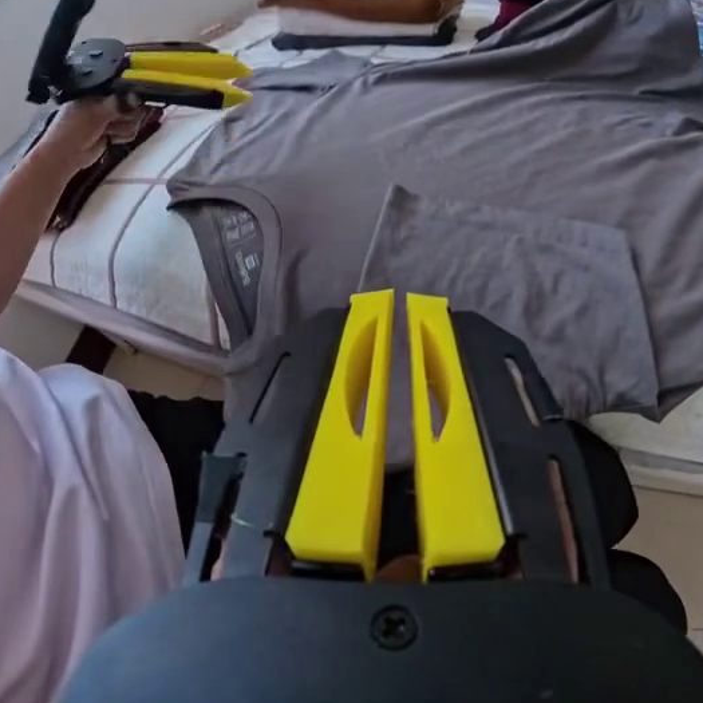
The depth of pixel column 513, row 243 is 30.3 centimetres.
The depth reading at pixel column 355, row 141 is 42.3 centimetres.
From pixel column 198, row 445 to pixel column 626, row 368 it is 37.0 centimetres.
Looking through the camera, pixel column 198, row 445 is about 32.9 centimetres away.
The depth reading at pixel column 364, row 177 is 38.3 centimetres.
